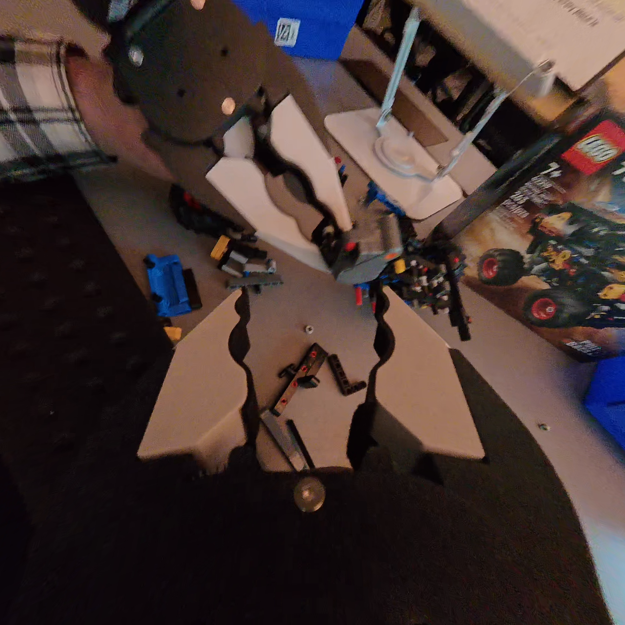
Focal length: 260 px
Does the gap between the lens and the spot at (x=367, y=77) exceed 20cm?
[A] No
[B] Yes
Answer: [B]
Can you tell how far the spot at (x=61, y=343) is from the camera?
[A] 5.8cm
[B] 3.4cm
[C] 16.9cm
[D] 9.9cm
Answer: [C]
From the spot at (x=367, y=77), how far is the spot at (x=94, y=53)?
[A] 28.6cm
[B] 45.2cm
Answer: [B]
